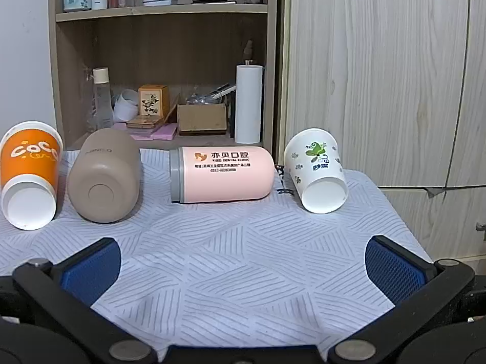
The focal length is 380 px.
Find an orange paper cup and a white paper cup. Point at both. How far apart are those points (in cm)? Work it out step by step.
Orange paper cup: at (30, 148), depth ~ 38.2 cm
White paper cup: at (312, 162), depth ~ 40.7 cm
Gap in the image plane ~ 31.2 cm
Depth gap = 40.7 - 38.2 = 2.5 cm
Total distance = sqrt(gap in the image plane**2 + depth gap**2) = sqrt(31.2**2 + 2.5**2) = 31.3 cm
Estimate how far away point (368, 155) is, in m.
0.750
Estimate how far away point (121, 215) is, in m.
0.369
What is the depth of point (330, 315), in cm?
25.4
